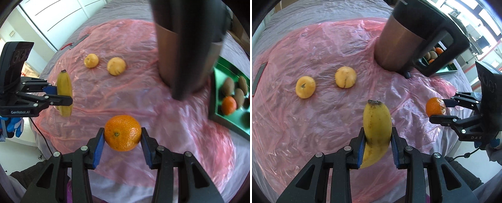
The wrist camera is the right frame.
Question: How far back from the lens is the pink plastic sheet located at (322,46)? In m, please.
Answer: 0.220

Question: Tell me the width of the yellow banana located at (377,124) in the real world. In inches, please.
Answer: 1.1

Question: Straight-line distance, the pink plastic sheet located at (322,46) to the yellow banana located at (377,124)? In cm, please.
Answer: 29.3

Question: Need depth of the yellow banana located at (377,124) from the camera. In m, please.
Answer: 0.091

